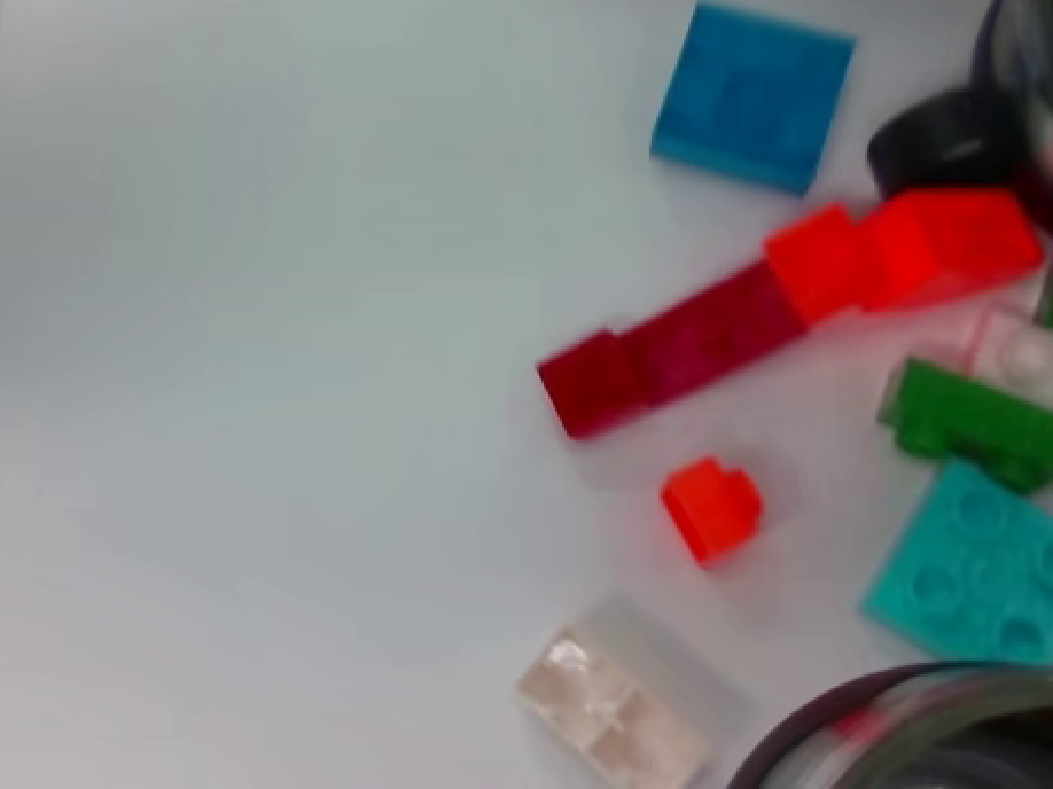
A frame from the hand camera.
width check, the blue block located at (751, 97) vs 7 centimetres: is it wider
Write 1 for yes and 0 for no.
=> 0
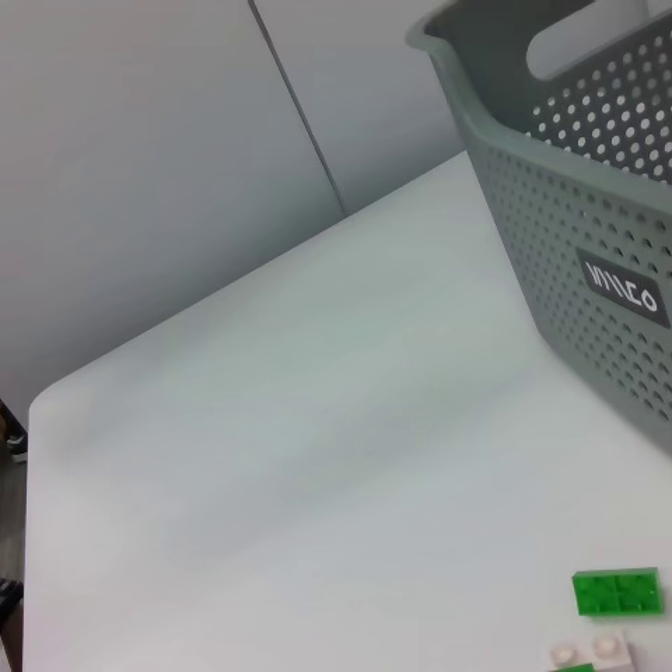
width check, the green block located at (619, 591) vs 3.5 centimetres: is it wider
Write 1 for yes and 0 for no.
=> 0
